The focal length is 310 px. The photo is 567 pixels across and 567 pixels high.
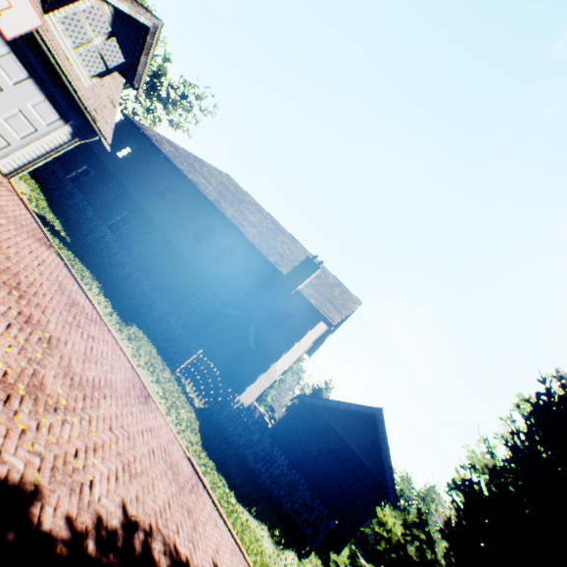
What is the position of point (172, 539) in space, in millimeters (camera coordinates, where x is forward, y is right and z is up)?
(5190, -1801, -4109)

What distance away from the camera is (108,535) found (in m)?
3.89

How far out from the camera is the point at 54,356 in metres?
5.33

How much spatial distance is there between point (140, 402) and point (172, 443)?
131 centimetres

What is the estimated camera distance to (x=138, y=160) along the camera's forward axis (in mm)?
20771

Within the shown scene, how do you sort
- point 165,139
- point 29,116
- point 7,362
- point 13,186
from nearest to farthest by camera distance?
point 7,362, point 29,116, point 13,186, point 165,139

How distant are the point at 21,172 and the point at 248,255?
35.4ft

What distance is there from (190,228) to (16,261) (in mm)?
12829

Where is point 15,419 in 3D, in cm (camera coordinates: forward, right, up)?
(363, -312, -157)

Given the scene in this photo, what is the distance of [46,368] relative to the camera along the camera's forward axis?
16.0 feet

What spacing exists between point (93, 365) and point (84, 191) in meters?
17.7

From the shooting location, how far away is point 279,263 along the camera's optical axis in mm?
18589

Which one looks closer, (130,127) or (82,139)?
(82,139)

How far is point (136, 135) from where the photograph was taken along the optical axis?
70.7 feet

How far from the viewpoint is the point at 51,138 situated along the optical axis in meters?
10.5

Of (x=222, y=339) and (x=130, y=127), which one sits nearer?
(x=222, y=339)

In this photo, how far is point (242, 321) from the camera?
16.3 metres

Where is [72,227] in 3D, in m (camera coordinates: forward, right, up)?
(14.06, -9.71, 2.60)

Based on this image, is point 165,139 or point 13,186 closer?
point 13,186

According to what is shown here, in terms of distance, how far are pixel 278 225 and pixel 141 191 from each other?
33.1ft

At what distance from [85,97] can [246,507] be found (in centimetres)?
1444

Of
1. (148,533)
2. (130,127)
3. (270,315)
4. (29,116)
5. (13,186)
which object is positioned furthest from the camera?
(130,127)

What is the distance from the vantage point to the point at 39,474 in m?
3.45
